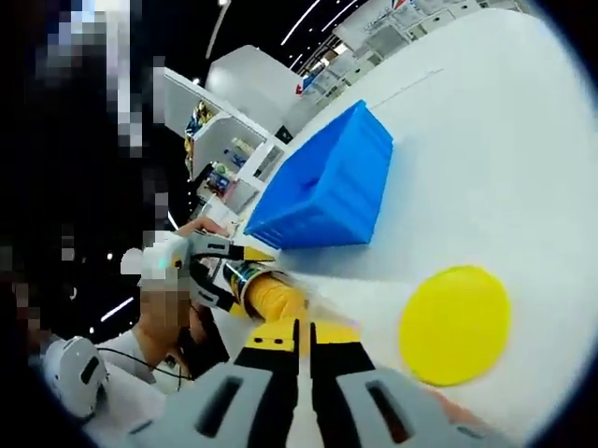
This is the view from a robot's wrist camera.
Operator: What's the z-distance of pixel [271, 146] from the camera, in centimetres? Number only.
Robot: 119
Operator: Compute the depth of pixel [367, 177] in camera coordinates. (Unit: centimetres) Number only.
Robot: 19
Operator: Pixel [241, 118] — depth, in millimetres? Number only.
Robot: 1088
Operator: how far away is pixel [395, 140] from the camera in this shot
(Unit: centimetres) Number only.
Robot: 24
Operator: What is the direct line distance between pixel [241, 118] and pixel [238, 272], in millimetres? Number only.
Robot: 1184
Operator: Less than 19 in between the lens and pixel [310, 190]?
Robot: Yes
